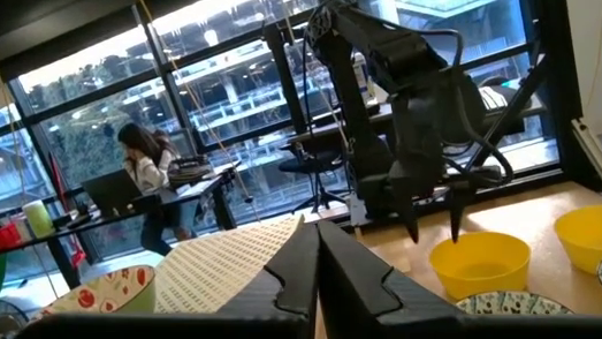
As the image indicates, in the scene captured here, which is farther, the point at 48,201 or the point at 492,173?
the point at 48,201

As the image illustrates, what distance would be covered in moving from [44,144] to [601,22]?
4682 millimetres

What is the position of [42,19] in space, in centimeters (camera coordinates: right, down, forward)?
(-219.9, -127.6, 305.3)

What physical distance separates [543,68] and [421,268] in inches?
16.61

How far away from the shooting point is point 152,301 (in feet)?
1.15

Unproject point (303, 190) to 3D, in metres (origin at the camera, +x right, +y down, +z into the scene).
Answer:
(0.017, 0.196, 3.431)

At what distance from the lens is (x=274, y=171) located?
340.6cm

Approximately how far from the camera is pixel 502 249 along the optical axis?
20.05 inches

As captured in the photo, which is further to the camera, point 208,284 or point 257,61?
point 257,61

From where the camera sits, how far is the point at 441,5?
3.08 m

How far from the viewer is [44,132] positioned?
3.46m

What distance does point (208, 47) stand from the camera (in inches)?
127.06

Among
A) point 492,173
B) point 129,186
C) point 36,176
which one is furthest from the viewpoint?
point 36,176

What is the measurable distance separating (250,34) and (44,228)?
7.004 feet

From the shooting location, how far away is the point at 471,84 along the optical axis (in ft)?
1.42

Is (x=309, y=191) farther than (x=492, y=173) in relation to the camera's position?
Yes

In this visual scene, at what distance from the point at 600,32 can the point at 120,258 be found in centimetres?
417.6

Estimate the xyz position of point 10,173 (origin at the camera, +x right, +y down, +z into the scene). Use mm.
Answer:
(-2851, 39, 3501)

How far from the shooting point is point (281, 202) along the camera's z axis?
3381mm

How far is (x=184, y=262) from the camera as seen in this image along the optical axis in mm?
522

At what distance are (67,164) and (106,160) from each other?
41.1cm

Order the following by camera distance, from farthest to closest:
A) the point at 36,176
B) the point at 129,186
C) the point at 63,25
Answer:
the point at 36,176, the point at 63,25, the point at 129,186

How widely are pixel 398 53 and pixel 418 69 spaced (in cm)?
3.5
